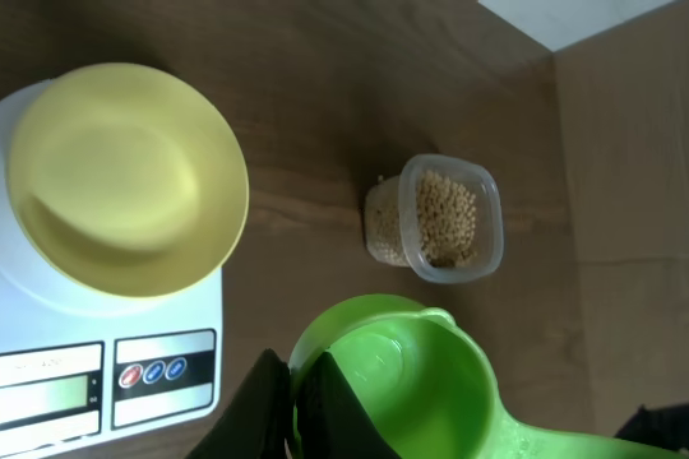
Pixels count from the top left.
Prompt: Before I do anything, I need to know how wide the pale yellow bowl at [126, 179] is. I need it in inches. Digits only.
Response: 4.6

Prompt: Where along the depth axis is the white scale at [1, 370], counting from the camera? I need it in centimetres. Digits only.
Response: 21.5

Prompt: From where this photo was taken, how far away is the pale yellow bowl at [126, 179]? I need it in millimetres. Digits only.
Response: 241

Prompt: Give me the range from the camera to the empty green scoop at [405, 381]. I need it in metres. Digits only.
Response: 0.109

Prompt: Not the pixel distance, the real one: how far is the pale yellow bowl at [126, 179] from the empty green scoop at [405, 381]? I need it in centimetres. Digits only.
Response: 19.6

